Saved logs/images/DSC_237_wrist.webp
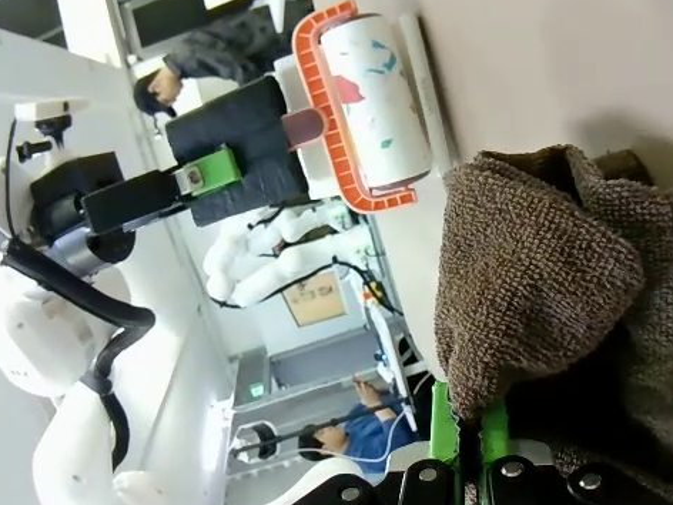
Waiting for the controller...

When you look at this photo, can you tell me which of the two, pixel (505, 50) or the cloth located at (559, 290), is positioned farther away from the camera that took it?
pixel (505, 50)

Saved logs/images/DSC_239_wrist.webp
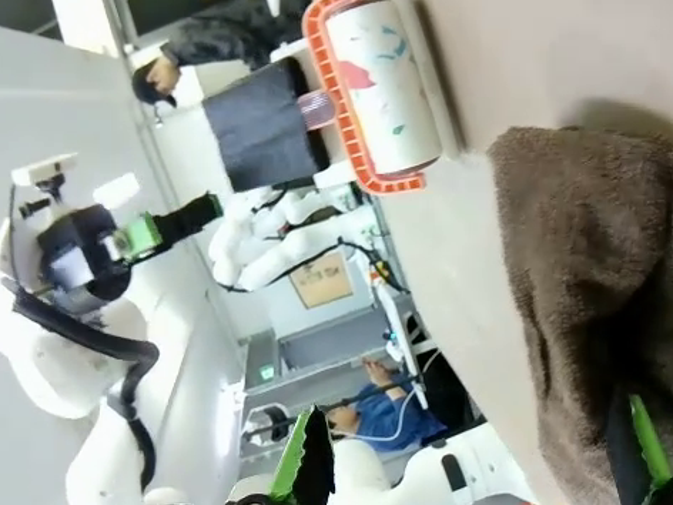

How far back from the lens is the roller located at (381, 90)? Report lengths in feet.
0.9 ft

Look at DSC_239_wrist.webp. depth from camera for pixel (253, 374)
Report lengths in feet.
17.2 ft

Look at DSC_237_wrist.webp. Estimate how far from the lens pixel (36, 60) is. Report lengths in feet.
10.7 ft

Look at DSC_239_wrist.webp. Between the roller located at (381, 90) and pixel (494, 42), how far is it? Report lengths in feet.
0.3 ft

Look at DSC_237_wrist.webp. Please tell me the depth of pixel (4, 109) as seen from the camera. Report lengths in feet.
8.9 ft

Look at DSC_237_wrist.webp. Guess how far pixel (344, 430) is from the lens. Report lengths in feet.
8.5 ft

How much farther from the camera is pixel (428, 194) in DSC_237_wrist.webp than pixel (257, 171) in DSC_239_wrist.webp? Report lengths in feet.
0.2 ft

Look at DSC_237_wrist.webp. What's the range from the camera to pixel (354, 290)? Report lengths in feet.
10.4 ft

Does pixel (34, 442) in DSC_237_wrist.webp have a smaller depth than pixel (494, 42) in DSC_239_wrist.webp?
no

